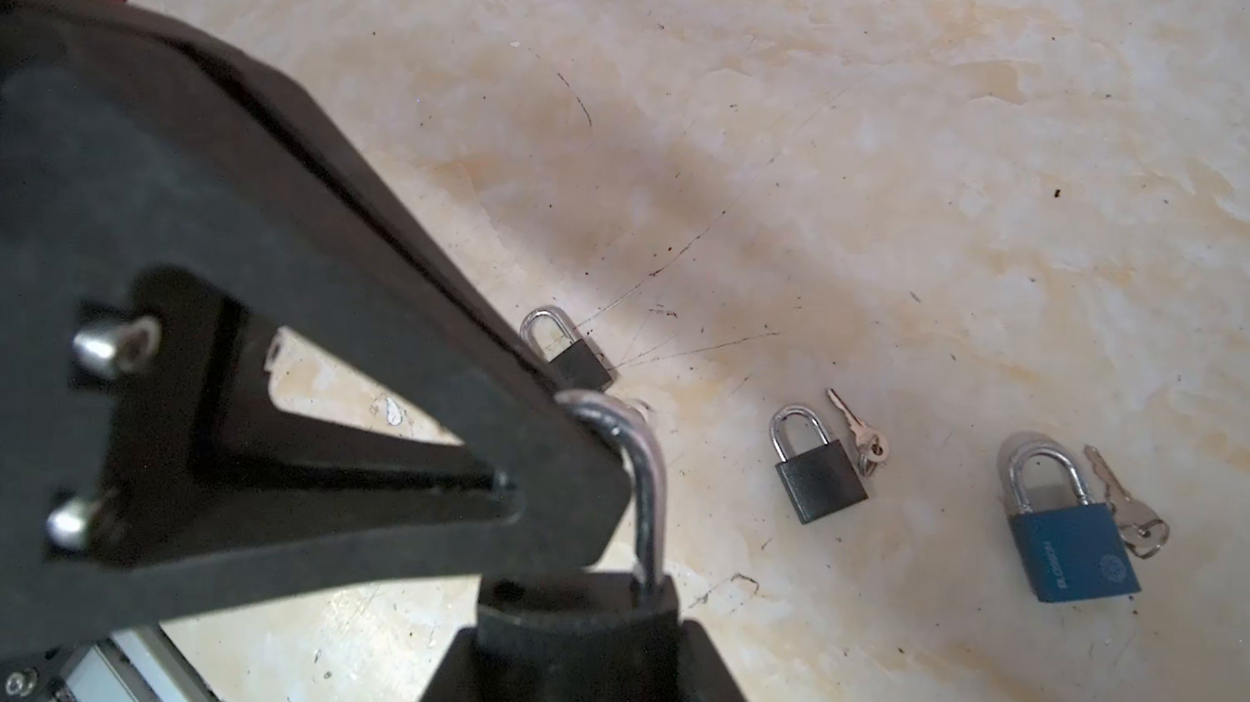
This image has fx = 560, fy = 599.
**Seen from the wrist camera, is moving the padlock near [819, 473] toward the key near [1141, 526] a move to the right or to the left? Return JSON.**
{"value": "right"}

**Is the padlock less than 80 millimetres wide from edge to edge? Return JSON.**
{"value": true}

